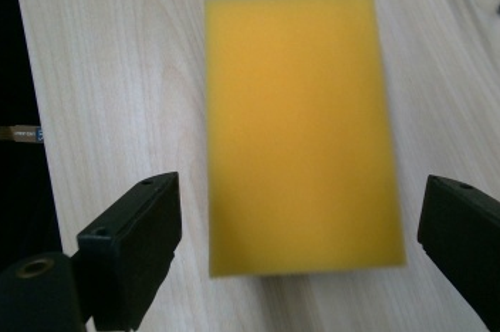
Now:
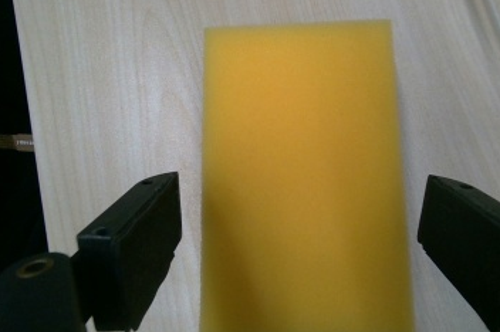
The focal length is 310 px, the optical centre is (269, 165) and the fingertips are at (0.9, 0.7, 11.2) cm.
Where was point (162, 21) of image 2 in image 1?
[161, 2]
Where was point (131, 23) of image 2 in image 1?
[131, 3]
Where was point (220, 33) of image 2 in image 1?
[218, 2]
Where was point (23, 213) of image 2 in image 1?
[22, 202]
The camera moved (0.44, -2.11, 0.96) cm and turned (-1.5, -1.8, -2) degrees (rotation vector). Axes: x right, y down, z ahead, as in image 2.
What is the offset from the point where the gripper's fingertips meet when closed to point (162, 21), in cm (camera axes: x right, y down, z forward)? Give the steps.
Same point in image 1: (161, 2)
Lens distortion: small
With the camera's turn undone = (161, 2) rotated by (1.5, 1.8, 2) degrees = (176, -10)
Parallax in y = -10 - 21 = -31 px
Pixels from centre = -10 - 165 = -175 px
Depth = (focal length · move down - pixels from centre · move ahead) / parallax = (310 · (-2.11) - (-175) · 0.96) / (-31) = (-654.1 - (-168)) / (-31) = -486.1 / (-31) = 15.7 cm
Right of the camera = (x - centre x) · depth / focal length = (162 - 269) · 15.7 / 310 = -5.4 cm
Down from the camera = (y - centre y) · depth / focal length = (21 - 165) · 15.7 / 310 = -7.3 cm
From the fingertips = (right, down, depth) - fingertips = (-5.4, -7.3, 15.7) - (0.9, 0.7, 11.2) = (-6.3, -8.0, 4.5) cm
Between the fingers? no
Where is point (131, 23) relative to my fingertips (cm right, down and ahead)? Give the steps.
Same point in image 1: (131, 3)
Lens distortion: small
With the camera's turn undone = (131, 3) rotated by (1.5, 1.8, 2) degrees = (146, -10)
Parallax in y = -10 - 23 = -33 px
Pixels from centre = -10 - 165 = -175 px
Depth = (focal length · move down - pixels from centre · move ahead) / parallax = (310 · (-2.11) - (-175) · 0.96) / (-33) = (-654.1 - (-168)) / (-33) = -486.1 / (-33) = 14.7 cm
Right of the camera = (x - centre x) · depth / focal length = (131 - 269) · 14.7 / 310 = -6.5 cm
Down from the camera = (y - centre y) · depth / focal length = (23 - 165) · 14.7 / 310 = -6.7 cm
From the fingertips = (right, down, depth) - fingertips = (-6.5, -6.7, 14.7) - (0.9, 0.7, 11.2) = (-7.4, -7.4, 3.5) cm
Between the fingers? no
